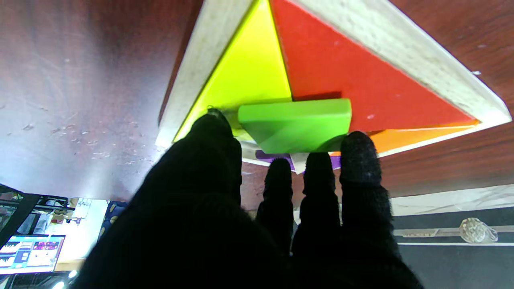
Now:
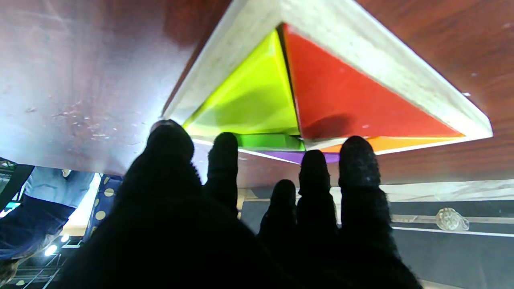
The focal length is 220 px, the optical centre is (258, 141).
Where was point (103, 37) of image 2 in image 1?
[91, 32]
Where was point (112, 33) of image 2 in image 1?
[100, 26]
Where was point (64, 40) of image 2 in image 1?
[53, 39]
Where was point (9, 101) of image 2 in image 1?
[7, 118]
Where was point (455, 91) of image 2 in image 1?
[464, 68]
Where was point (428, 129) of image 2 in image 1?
[440, 116]
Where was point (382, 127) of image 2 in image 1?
[388, 117]
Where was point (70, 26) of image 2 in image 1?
[58, 21]
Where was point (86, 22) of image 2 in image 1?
[73, 16]
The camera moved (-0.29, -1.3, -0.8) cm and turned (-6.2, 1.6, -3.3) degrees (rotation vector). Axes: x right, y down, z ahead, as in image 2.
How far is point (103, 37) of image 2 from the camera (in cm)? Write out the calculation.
Match in image 1: (91, 32)
Lens distortion: small
Without the rotation = (91, 32) rotated by (6.2, -1.6, 3.3) degrees = (77, -13)
Parallax in y = -13 - 37 = -50 px
Pixels from centre = -13 - 141 = -154 px
Depth = (focal length · move down - pixels from centre · move ahead) / parallax = (220 · (-1.3) - (-154) · (-0.8)) / (-50) = (-286 - 123.2) / (-50) = -409.2 / (-50) = 8.2 cm
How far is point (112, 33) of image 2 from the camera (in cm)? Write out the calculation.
Match in image 1: (100, 26)
Lens distortion: small
Without the rotation = (100, 26) rotated by (6.2, -1.6, 3.3) degrees = (87, -19)
Parallax in y = -19 - 33 = -52 px
Pixels from centre = -19 - 141 = -160 px
Depth = (focal length · move down - pixels from centre · move ahead) / parallax = (220 · (-1.3) - (-160) · (-0.8)) / (-52) = (-286 - 128) / (-52) = -414 / (-52) = 8.0 cm
